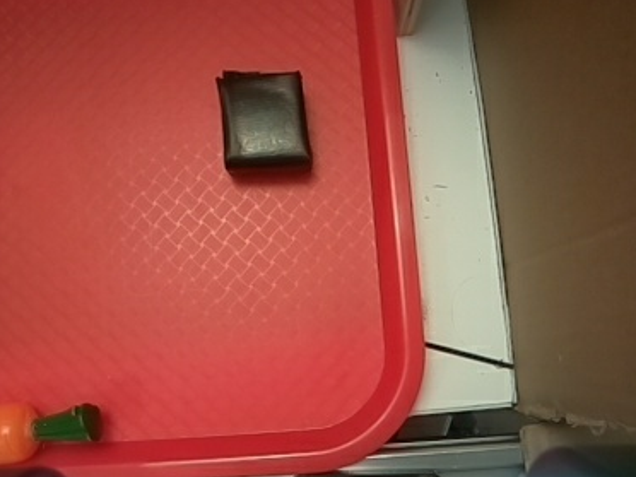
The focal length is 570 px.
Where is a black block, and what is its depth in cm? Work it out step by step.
Position in the image: (264, 117)
Opposite edges: (262, 74), (266, 166)
Apparent span = √((266 − 262)² + (166 − 74)²) = 92 px
Physical span ≈ 5.1 cm
Depth = focal length × physical span ÷ apparent span = 570 × 5.1 ÷ 92 = 31.6 cm
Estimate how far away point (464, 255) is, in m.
0.311
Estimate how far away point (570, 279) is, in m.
0.231
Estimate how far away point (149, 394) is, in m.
0.302
